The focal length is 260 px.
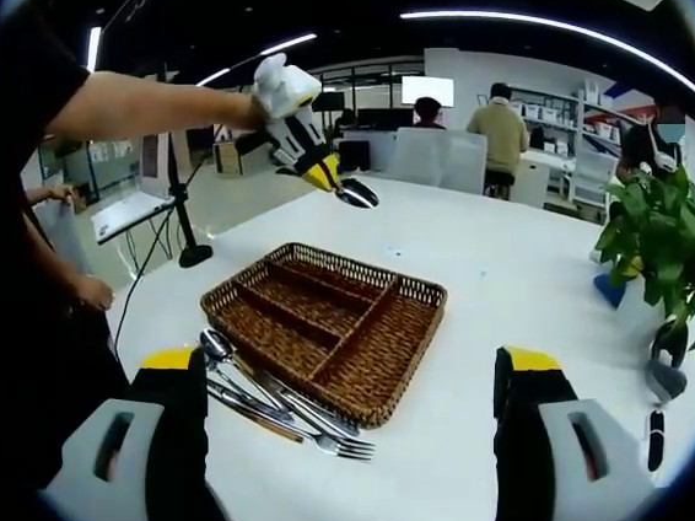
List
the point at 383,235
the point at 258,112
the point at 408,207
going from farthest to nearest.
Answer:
the point at 408,207, the point at 383,235, the point at 258,112

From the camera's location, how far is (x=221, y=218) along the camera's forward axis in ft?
9.475

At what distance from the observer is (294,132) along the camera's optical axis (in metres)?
0.325

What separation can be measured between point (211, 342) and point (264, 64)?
40.2 centimetres

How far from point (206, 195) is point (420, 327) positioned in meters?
4.254

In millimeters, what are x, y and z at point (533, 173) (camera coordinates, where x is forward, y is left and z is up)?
(2135, -1985, 877)

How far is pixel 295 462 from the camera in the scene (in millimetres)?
227

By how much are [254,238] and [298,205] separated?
0.282 m

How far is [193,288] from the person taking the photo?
1.678ft

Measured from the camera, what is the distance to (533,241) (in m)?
0.660

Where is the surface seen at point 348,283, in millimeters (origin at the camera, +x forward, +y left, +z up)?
(509, -1, -44)

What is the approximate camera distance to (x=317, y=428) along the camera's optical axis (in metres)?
0.268

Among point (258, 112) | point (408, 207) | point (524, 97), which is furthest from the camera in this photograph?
point (524, 97)

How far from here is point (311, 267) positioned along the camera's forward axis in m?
0.558

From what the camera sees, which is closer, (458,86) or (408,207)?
(408,207)

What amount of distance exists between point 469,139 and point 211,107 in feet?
3.571

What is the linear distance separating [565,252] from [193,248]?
3.537 ft

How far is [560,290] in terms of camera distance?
450 mm

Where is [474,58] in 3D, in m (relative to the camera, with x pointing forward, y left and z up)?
(3.213, -2.336, 3.587)

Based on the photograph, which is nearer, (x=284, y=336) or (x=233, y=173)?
(x=284, y=336)

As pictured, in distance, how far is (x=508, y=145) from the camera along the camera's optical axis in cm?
175.4

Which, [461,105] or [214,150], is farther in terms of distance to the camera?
[214,150]

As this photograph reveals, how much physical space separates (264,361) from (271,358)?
0.091ft
